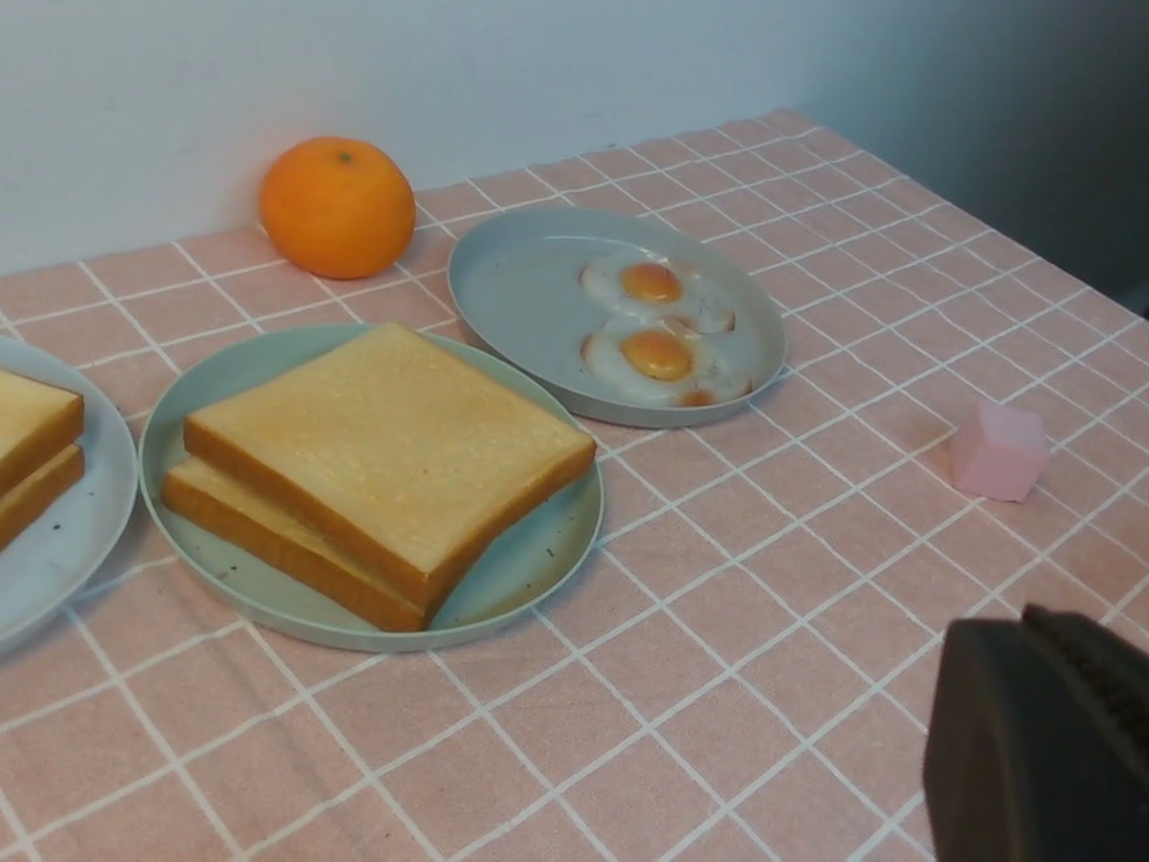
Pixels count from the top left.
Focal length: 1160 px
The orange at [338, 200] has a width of 8.5 cm.
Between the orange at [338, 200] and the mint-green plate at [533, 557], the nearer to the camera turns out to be the mint-green plate.
